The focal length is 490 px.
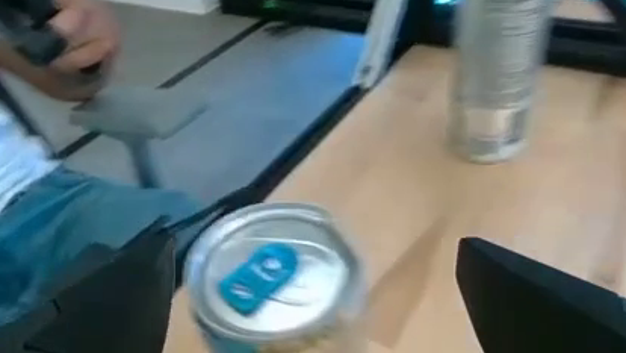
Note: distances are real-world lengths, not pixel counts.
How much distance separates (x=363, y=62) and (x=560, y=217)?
23.4cm

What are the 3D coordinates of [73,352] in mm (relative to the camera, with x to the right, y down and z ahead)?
(-31, 22, 60)

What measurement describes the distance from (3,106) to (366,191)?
443 mm

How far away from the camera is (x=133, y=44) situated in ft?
8.261

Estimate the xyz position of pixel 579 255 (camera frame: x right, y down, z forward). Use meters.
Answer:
(0.162, 0.048, 0.309)

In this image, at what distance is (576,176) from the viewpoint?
0.363 metres

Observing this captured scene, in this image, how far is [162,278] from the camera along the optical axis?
92mm

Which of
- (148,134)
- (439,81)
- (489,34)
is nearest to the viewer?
(489,34)

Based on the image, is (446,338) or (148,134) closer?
(446,338)

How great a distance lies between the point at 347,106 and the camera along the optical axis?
0.456 m

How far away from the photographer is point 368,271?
30.9 cm

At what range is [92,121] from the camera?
658 mm

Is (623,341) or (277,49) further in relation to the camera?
(277,49)

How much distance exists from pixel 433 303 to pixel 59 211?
0.413 m

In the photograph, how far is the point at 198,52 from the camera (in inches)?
93.15

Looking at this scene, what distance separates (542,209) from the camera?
1.115 feet

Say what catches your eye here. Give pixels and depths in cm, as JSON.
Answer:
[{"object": "can", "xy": [275, 308], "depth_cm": 13.6}]

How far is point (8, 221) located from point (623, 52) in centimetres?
61.8
